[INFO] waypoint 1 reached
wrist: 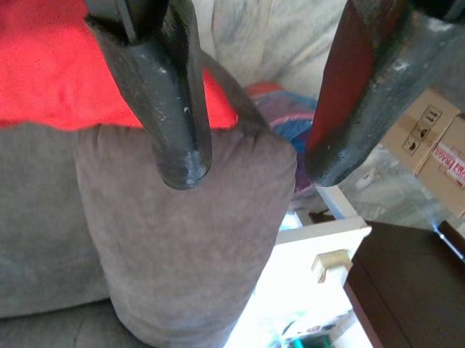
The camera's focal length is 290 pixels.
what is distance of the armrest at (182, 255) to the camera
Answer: About 35.6 cm
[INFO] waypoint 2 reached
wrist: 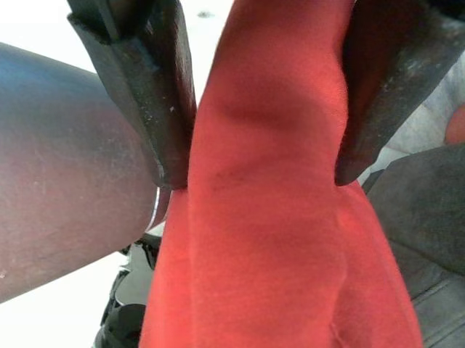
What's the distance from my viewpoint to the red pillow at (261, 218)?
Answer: About 5.8 cm
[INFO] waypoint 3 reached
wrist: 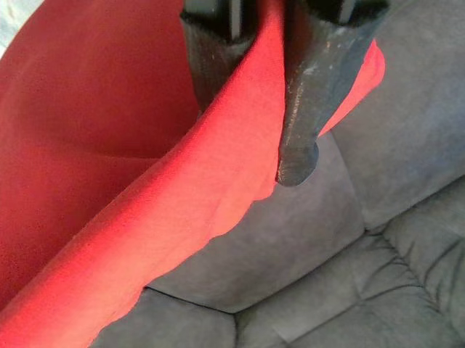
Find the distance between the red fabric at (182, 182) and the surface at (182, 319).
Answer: About 67.3 cm
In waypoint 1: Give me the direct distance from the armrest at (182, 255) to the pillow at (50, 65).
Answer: About 24.2 cm
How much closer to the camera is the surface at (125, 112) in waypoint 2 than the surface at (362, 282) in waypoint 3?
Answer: 69.5 cm
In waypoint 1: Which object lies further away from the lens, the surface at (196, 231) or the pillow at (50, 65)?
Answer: The surface at (196, 231)
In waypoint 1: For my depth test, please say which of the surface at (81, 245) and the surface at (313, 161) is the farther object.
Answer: The surface at (81, 245)
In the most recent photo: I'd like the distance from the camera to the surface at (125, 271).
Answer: About 6.6 cm
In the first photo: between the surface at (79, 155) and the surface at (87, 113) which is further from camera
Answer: The surface at (79, 155)
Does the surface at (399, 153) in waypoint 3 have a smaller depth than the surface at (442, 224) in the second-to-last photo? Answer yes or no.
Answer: No
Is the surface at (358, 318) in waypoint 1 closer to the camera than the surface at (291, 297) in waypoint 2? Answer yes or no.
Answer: No
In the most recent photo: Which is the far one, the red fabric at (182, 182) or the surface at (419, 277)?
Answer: The surface at (419, 277)
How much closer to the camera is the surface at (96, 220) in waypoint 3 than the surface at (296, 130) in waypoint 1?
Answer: 59.8 cm
